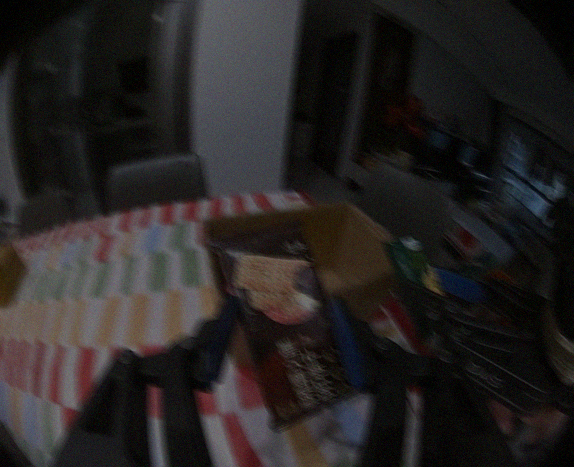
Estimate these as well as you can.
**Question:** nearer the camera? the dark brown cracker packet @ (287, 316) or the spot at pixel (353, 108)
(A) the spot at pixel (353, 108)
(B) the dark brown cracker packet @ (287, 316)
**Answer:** B

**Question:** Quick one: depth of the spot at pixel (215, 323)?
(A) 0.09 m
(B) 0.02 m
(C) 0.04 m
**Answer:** A

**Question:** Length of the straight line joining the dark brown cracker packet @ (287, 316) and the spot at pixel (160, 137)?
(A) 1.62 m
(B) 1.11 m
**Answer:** A

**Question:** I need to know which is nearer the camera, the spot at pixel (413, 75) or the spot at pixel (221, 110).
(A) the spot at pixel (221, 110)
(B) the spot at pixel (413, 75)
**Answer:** A

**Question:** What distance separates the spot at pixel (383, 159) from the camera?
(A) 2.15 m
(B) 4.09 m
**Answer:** A

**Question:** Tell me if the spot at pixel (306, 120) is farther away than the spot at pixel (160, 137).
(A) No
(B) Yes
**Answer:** B

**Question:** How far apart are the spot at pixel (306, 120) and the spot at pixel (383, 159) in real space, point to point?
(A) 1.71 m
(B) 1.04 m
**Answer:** A

